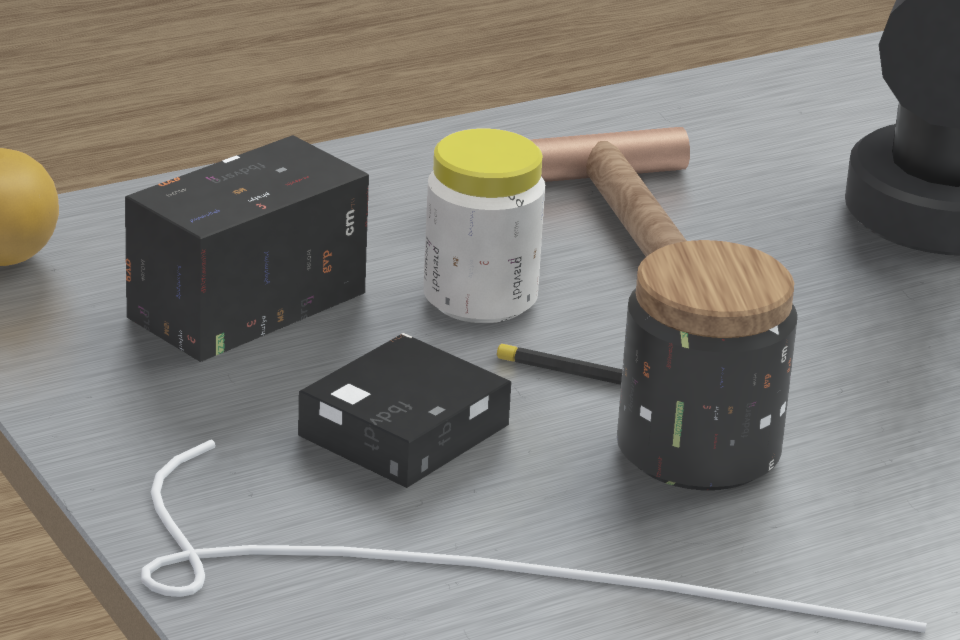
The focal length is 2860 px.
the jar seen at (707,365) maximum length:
0.13 m
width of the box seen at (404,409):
0.09 m
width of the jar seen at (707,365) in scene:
0.08 m
